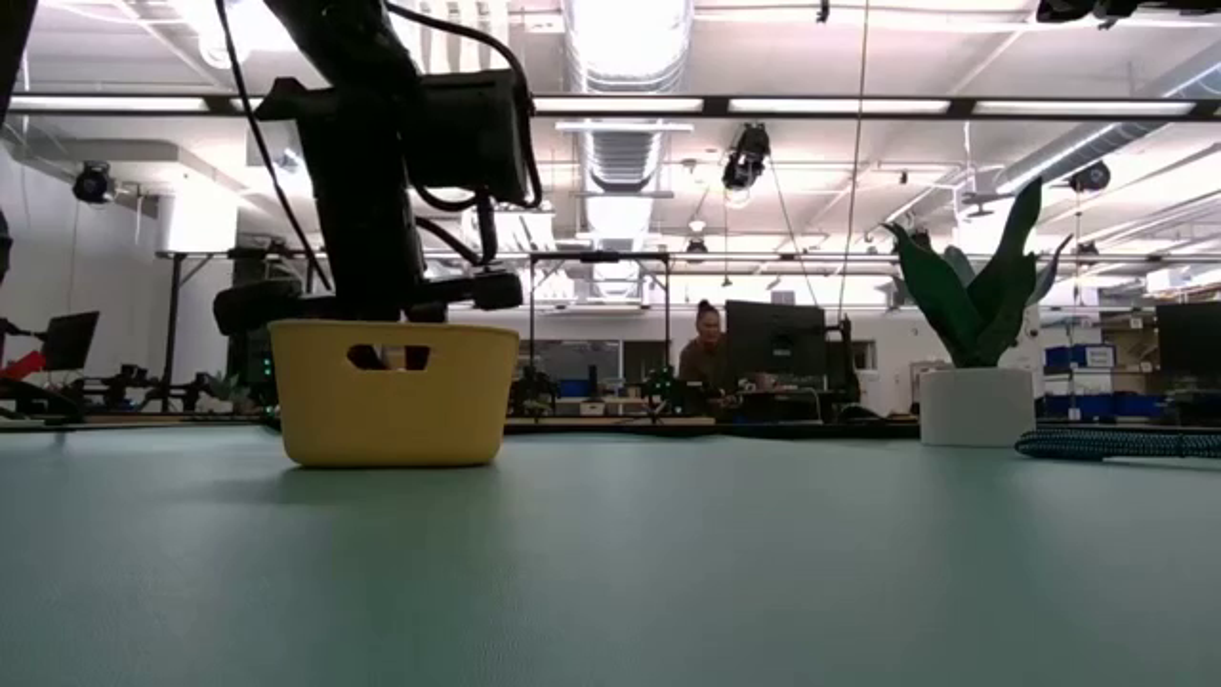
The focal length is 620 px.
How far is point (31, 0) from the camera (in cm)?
40.9
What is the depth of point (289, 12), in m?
0.360
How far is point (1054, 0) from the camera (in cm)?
37.1
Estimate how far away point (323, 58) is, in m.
0.359
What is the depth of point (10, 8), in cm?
39.7
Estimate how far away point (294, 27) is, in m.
0.359
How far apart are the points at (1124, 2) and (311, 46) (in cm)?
47.2
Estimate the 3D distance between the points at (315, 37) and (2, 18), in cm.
22.1
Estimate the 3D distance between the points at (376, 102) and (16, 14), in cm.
23.6
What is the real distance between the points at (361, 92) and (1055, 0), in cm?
42.6
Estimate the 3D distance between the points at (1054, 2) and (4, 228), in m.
0.671
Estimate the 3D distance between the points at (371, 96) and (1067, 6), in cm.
42.9
